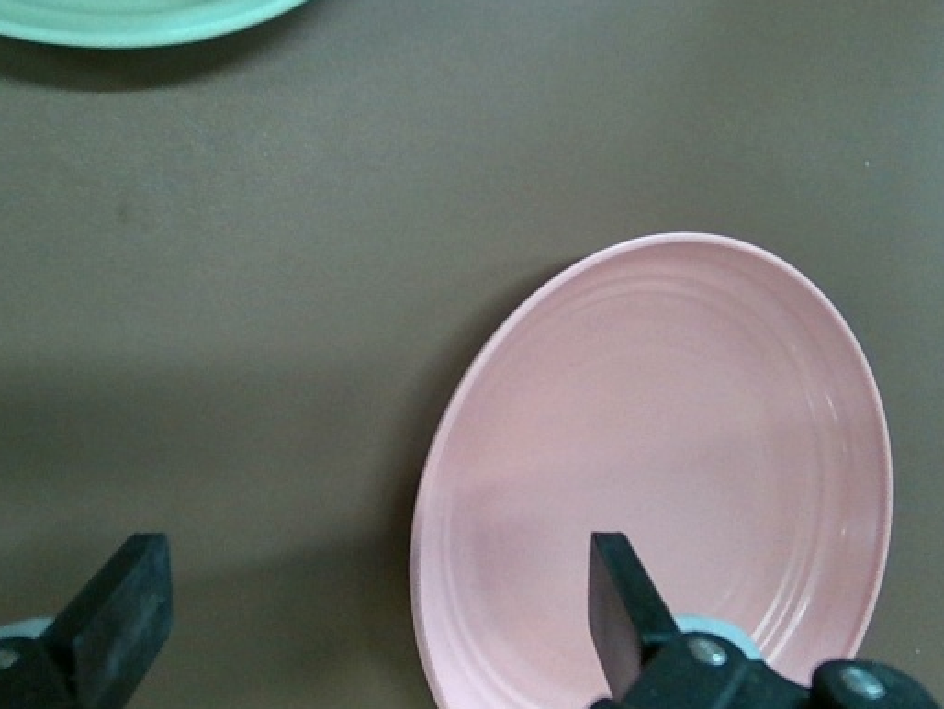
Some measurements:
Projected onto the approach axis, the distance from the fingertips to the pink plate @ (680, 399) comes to 0.10 m.
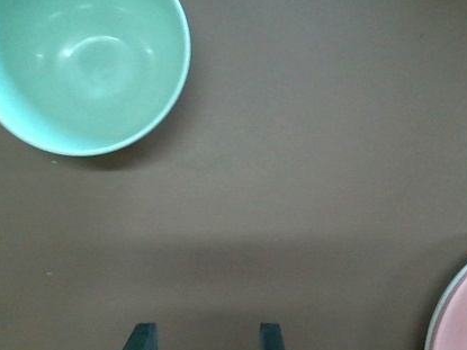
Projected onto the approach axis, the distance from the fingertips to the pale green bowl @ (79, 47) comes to 0.15 m.
